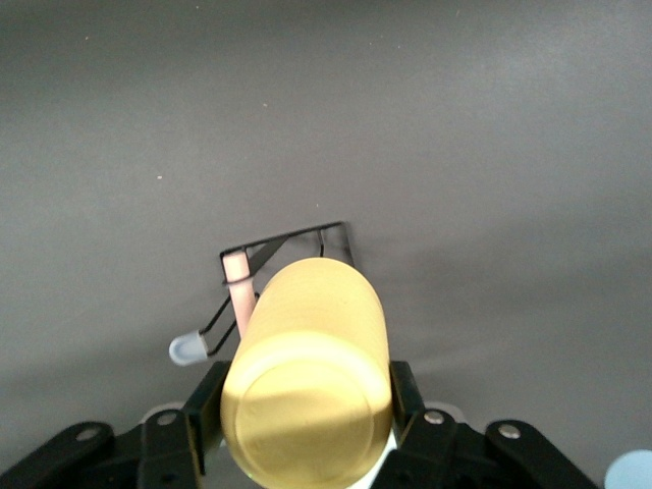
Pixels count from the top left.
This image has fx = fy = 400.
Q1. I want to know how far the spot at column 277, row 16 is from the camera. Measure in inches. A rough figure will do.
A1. 15

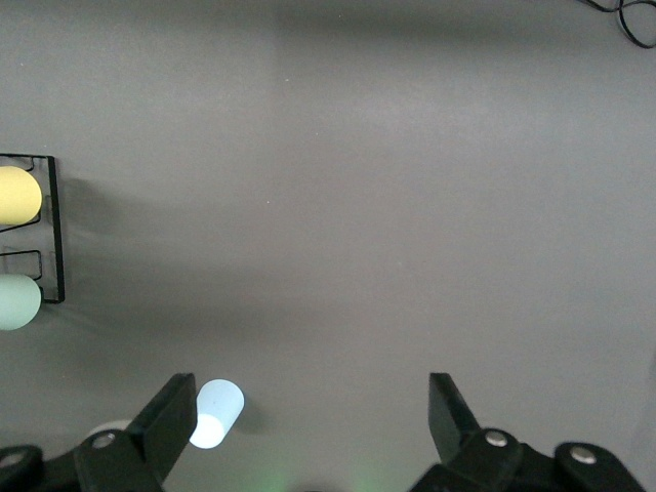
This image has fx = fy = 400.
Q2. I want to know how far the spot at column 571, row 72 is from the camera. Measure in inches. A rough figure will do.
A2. 21

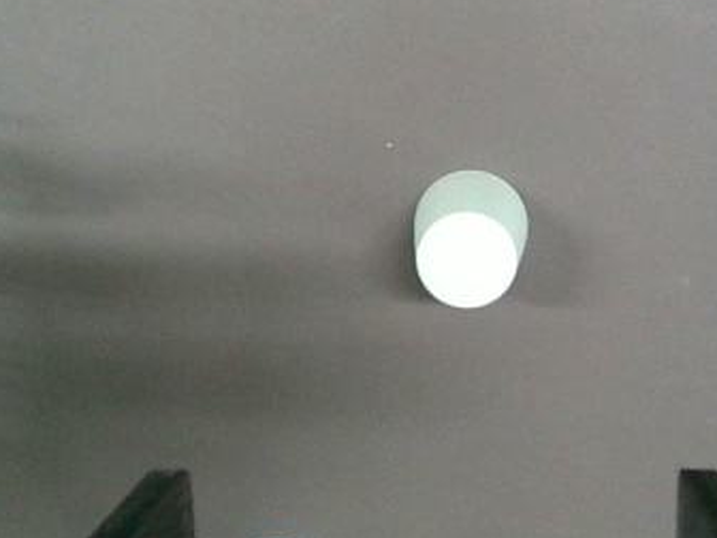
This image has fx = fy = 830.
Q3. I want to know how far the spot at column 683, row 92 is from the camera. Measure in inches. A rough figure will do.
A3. 20

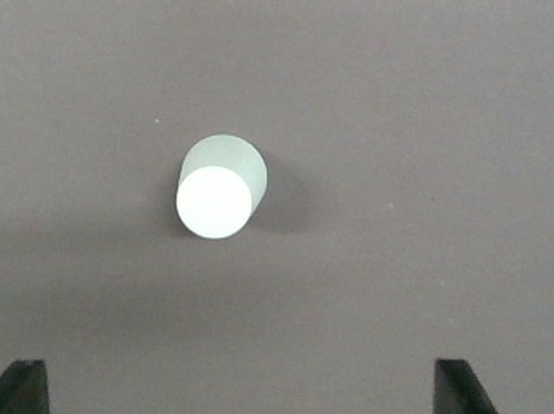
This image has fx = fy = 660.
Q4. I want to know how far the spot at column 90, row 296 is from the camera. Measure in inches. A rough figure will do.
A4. 24

